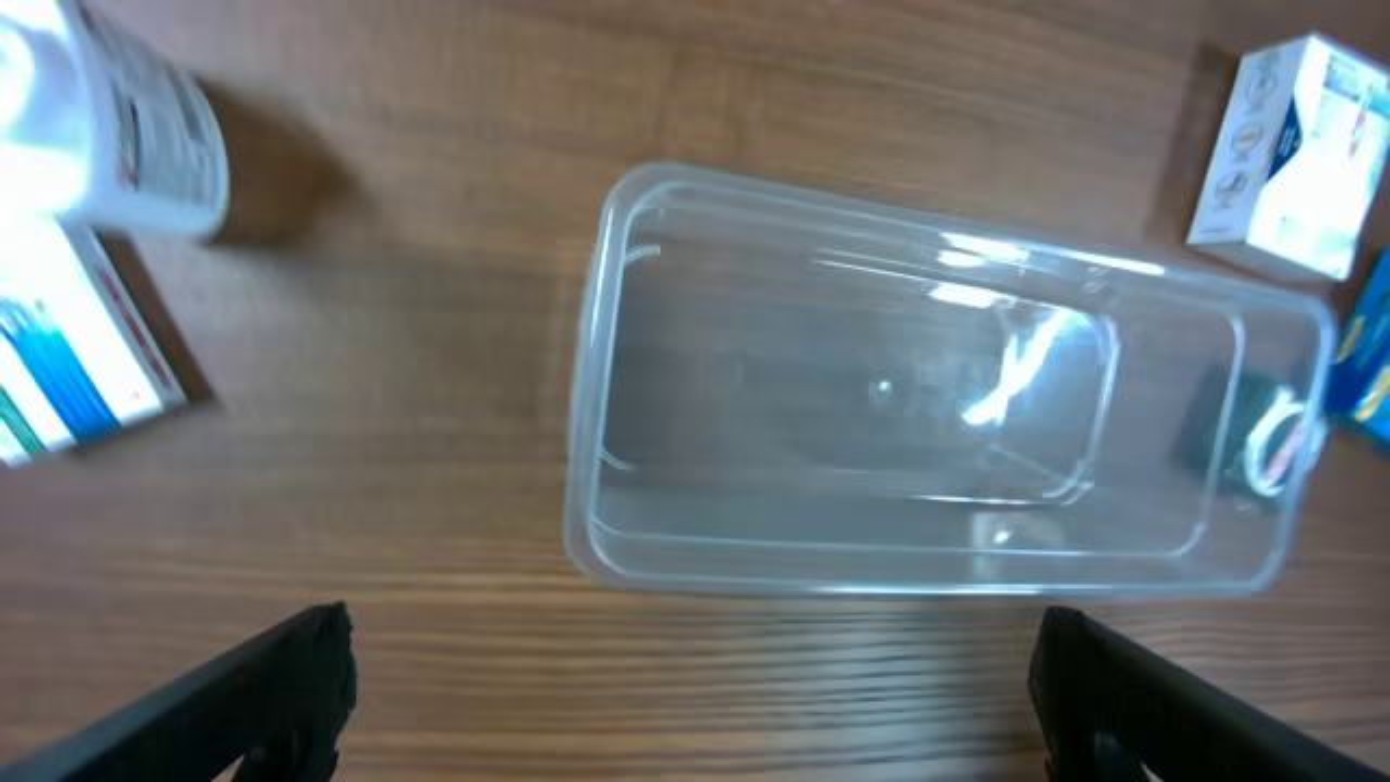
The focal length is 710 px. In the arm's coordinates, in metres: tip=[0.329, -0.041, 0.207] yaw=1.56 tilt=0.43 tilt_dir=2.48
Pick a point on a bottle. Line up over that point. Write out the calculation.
Bottle: at (114, 153)
Spot straight below the gripper: (557, 411)
Offset right in the picture ≈ -0.120 m
Offset up in the picture ≈ 0.084 m
Picture right, in the arm's axes = (cos(yaw), sin(yaw)) = (cos(1.56), sin(1.56)) = (0.011, 1.000)
Picture up, in the arm's axes = (-sin(yaw), cos(yaw)) = (-1.000, 0.011)
Move = offset right × picture right + offset up × picture up = -0.120 × (0.011, 1.000) + 0.084 × (-1.000, 0.011) = (-0.085, -0.119) m
New position = tip + move = (0.329, -0.041) + (-0.085, -0.119) = (0.244, -0.160) m
Distance to move = √((-0.085)² + (-0.119)²) = 0.146 m
Already lined up (within 0.02 m)? 0.146 ≥ 0.02, so no
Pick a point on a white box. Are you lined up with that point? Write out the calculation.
White box: at (1306, 127)
Spot straight below the gripper: (557, 411)
Offset right in the picture ≈ 0.372 m
Offset up in the picture ≈ 0.140 m
Picture right, in the arm's axes = (cos(yaw), sin(yaw)) = (cos(1.56), sin(1.56)) = (0.011, 1.000)
Picture up, in the arm's axes = (-sin(yaw), cos(yaw)) = (-1.000, 0.011)
Move = offset right × picture right + offset up × picture up = 0.372 × (0.011, 1.000) + 0.140 × (-1.000, 0.011) = (-0.136, 0.374) m
New position = tip + move = (0.329, -0.041) + (-0.136, 0.374) = (0.193, 0.333) m
Distance to move = √((-0.136)² + 0.374²) = 0.398 m
Lined up (within 0.02 m)? 0.398 ≥ 0.02, so no
